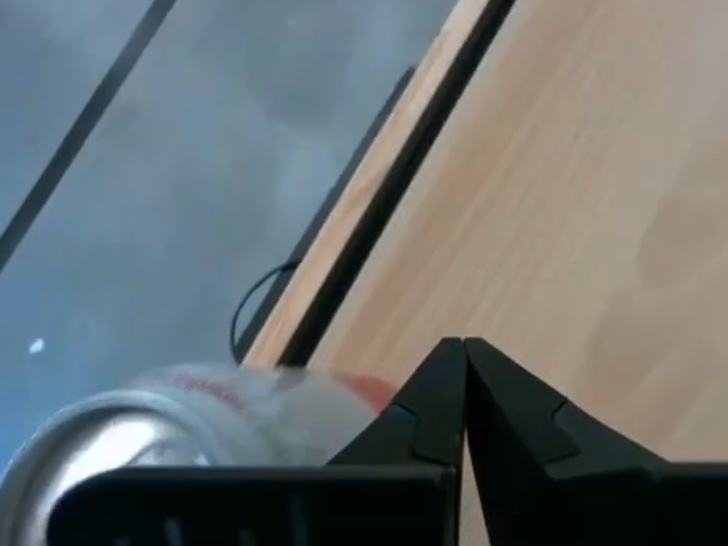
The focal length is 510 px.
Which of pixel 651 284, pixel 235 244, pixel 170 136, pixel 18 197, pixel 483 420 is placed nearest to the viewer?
pixel 483 420

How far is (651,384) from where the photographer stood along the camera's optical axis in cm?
16.8

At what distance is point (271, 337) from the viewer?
0.779 ft

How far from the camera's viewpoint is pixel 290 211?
1.230 m

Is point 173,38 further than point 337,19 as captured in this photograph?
Yes

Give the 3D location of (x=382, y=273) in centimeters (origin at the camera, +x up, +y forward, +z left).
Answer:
(0.0, 20.7, -0.8)

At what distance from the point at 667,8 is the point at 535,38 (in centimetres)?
5.4

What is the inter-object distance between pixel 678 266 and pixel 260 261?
111.2 centimetres

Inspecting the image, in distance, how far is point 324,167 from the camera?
1.226m

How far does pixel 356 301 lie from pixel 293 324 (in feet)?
0.128

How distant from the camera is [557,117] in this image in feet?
0.654

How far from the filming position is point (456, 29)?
0.243m

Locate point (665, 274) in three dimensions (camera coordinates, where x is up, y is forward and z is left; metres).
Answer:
(-0.001, 0.174, -0.110)

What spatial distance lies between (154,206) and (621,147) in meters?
1.335

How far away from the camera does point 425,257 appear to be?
0.203 m

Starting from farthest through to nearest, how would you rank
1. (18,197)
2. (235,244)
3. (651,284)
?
(18,197), (235,244), (651,284)

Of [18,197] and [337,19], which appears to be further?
[18,197]

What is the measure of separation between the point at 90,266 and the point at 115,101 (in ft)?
1.538

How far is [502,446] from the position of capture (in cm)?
7.3

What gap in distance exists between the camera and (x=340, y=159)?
121.5 cm

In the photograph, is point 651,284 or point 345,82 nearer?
point 651,284

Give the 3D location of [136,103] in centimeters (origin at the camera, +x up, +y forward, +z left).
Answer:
(46.4, 145.8, 61.7)

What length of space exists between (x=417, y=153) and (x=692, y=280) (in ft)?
0.405
